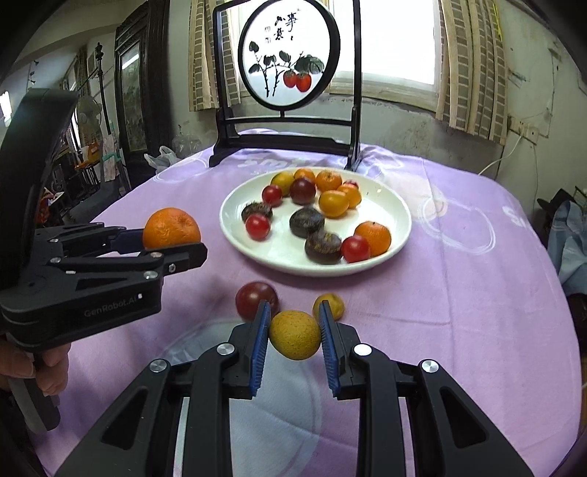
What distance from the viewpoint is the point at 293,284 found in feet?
0.76

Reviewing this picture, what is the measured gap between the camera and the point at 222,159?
0.54 meters

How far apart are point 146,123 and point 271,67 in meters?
1.28

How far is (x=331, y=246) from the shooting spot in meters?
0.23

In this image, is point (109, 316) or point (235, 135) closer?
point (109, 316)

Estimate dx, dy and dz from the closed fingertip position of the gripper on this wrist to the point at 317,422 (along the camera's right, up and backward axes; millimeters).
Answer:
(16, -91, -2)

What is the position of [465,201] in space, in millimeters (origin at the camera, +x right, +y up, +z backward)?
(326, 92, -336)

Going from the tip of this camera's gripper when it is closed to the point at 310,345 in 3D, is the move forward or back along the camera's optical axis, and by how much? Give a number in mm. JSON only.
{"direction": "back", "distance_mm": 30}

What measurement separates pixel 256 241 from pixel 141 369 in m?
0.20

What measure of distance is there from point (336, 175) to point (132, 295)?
0.33 meters

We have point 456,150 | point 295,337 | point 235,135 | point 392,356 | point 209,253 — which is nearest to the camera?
point 295,337

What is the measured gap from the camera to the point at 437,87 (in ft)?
2.15

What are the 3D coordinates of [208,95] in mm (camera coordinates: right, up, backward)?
(-430, 772, -880)

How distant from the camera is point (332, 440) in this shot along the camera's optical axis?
119 millimetres

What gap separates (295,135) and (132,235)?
1.449 ft

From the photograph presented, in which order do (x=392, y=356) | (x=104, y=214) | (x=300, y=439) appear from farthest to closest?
(x=104, y=214), (x=392, y=356), (x=300, y=439)

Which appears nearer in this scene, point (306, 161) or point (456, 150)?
point (306, 161)

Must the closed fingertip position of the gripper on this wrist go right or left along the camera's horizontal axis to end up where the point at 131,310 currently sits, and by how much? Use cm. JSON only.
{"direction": "left", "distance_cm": 7.1}

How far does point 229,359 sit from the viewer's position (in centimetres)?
7.0

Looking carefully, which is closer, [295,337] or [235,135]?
[295,337]

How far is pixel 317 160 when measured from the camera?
0.48 m

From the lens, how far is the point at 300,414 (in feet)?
0.45

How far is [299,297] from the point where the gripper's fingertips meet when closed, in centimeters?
9.2

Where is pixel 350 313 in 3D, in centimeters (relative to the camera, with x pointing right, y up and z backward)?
(5.3, -6.0, -20.4)

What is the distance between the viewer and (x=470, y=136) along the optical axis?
2.278 feet

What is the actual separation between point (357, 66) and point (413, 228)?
1.059ft

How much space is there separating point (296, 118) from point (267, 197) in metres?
0.24
